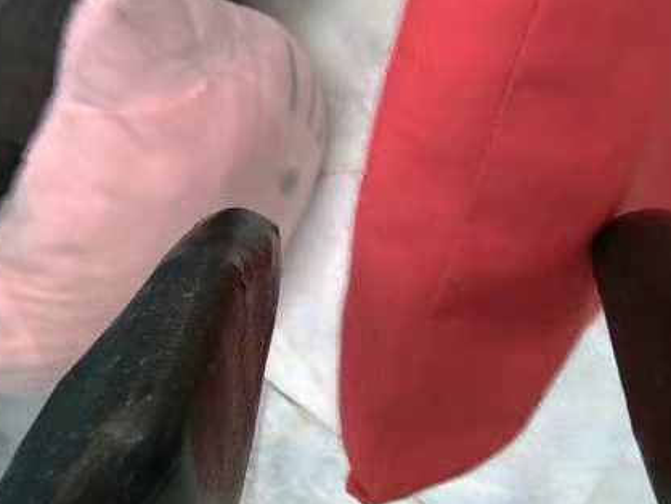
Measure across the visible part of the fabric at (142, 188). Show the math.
Physical span ~ 36.2 cm
Edge pixels: (23, 387), (250, 9)
Span in pixels = sqrt((250 - 23)**2 + (387 - 9)**2) = 441 px
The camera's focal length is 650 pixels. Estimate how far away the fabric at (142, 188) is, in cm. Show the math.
Distance = focal length * physical span / span in pixels = 650 * 36.2 / 441 = 53.4 cm
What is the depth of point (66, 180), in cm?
47.8
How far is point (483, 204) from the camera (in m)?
0.089
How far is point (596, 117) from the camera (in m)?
0.083
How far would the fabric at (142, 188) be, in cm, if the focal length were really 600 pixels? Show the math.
Distance = focal length * physical span / span in pixels = 600 * 36.2 / 441 = 49.3 cm
